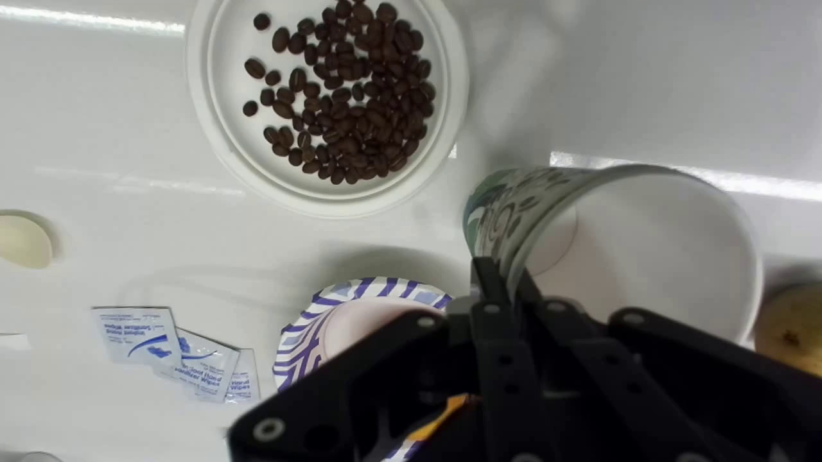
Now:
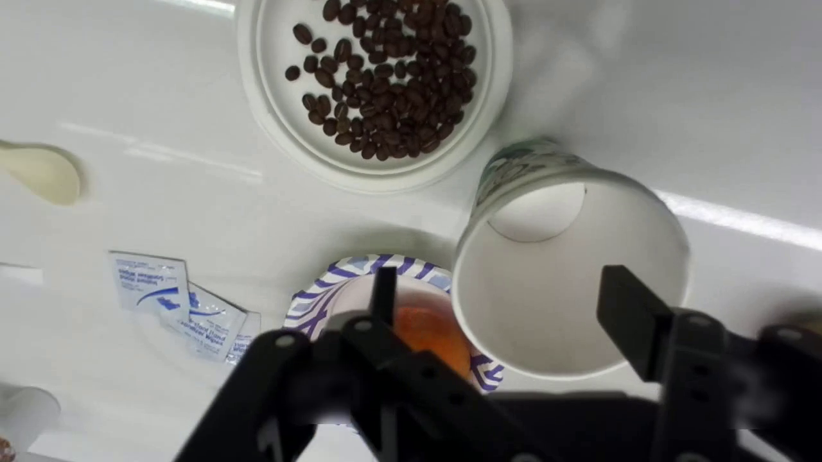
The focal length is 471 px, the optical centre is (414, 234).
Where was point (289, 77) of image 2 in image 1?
[247, 113]
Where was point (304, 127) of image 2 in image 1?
[269, 161]
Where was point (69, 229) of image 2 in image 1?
[47, 291]
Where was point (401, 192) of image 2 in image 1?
[376, 212]
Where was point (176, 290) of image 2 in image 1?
[165, 337]
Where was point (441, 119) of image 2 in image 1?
[405, 136]
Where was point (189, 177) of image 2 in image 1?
[161, 224]
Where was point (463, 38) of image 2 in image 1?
[416, 53]
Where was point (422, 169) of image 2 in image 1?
[394, 188]
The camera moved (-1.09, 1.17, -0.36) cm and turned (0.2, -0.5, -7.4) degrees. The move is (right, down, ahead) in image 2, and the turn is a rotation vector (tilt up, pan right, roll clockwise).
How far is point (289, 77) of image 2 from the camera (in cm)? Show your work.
Same point in image 1: (247, 113)
Lens distortion: small
Without the rotation = (247, 113) rotated by (-0.2, 0.5, 7.4) degrees = (269, 95)
Shift in x = 269 - 289 = -20 px
Pixels from centre = 269 - 414 = -145 px
Depth = (focal length * move right - pixels from centre * move ahead) / shift = (471 * (-1.09) - (-145) * (-0.36)) / (-20) = (-513.39 - 52.2) / (-20) = -565.59 / (-20) = 28.3 cm
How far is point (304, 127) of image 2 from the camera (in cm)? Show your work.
Same point in image 1: (269, 161)
Lens distortion: small
Without the rotation = (269, 161) rotated by (-0.2, 0.5, 7.4) degrees = (284, 145)
Shift in x = 284 - 304 = -20 px
Pixels from centre = 284 - 414 = -130 px
Depth = (focal length * move right - pixels from centre * move ahead) / shift = (471 * (-1.09) - (-130) * (-0.36)) / (-20) = (-513.39 - 46.8) / (-20) = -560.19 / (-20) = 28.0 cm
